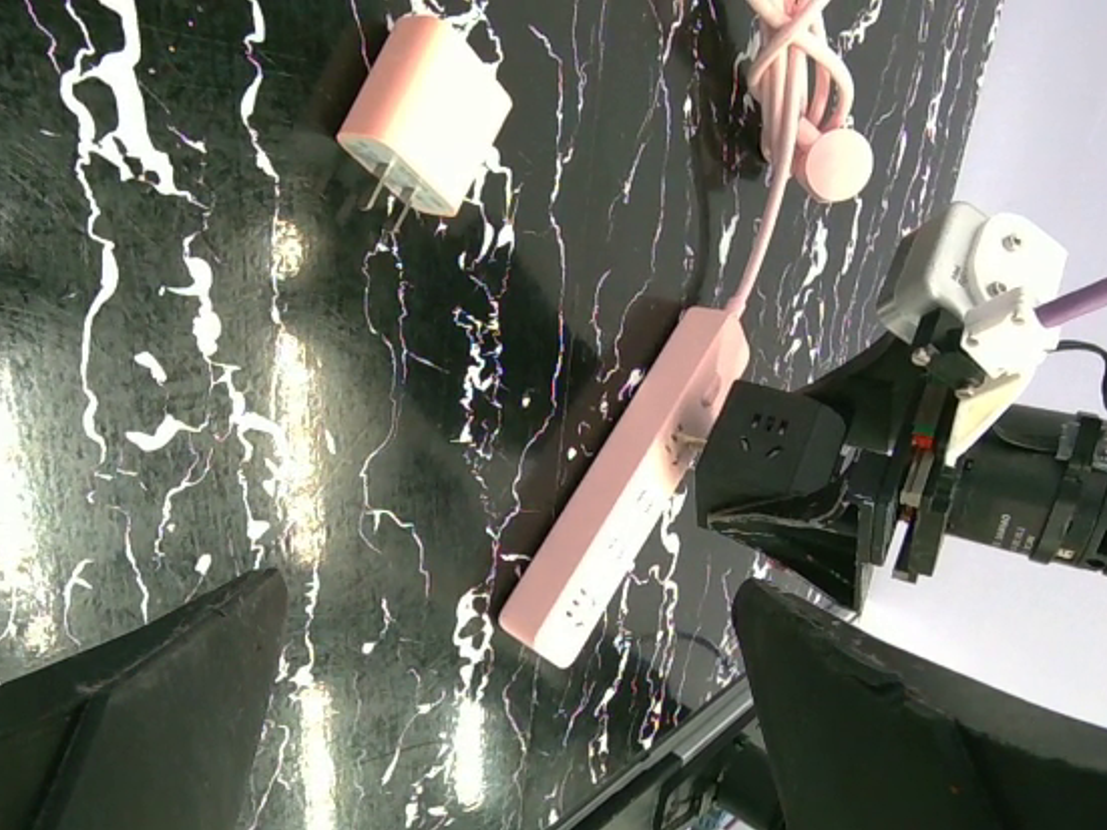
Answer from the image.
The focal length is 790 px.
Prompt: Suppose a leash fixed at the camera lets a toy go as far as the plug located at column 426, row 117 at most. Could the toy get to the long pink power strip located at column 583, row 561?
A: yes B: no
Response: B

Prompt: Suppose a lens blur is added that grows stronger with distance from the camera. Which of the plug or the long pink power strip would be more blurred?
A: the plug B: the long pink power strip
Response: B

